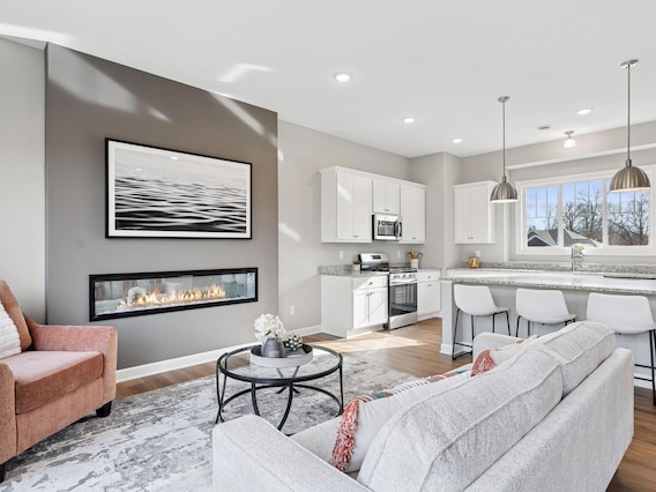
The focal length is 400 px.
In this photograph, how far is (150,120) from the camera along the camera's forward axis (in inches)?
148

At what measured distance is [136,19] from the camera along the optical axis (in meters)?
2.85

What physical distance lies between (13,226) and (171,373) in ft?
5.95

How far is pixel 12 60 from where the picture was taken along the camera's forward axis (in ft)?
10.4

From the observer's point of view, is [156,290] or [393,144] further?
[393,144]

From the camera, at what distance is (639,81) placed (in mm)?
3988

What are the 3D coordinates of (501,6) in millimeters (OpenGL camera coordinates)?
(1182, 1632, -2746)

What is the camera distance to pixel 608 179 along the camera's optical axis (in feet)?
19.2

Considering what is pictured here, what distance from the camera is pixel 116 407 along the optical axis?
296cm

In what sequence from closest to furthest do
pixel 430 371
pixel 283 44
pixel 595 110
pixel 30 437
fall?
1. pixel 30 437
2. pixel 283 44
3. pixel 430 371
4. pixel 595 110

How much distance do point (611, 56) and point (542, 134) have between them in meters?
2.42

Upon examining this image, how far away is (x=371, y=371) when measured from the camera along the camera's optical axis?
12.6 feet

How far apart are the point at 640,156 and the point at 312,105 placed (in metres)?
4.51

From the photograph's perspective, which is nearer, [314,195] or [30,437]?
[30,437]

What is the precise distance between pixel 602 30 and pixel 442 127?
2478 mm

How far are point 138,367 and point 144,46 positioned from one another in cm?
280

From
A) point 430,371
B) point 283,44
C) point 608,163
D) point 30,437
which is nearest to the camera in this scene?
point 30,437

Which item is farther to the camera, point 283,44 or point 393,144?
point 393,144

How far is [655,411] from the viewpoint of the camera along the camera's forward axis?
117 inches

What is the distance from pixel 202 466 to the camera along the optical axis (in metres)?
2.19

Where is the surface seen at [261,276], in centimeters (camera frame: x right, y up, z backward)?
(-78, -36, -464)

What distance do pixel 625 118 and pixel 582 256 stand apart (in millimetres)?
1863

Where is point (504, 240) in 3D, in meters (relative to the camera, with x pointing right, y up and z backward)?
(2.92, 0.08, -6.71)
